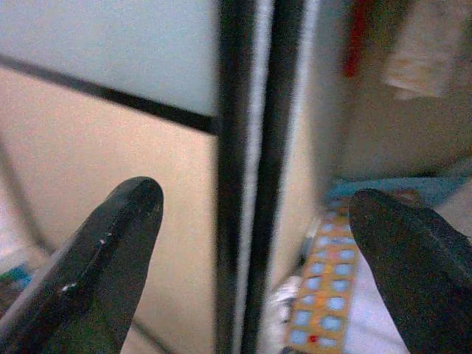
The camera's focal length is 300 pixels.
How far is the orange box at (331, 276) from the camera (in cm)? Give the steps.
Real span ≈ 10.8 cm
Endpoints: (302, 272), (354, 280)
Apparent span = √((354 - 302)² + (280 - 272)²) = 53 px
Depth = focal length × real span / apparent span = 300 × 10.8 / 53 = 61.1 cm
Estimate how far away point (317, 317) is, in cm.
54.5
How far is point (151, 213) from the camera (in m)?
0.087
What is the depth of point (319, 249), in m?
0.664
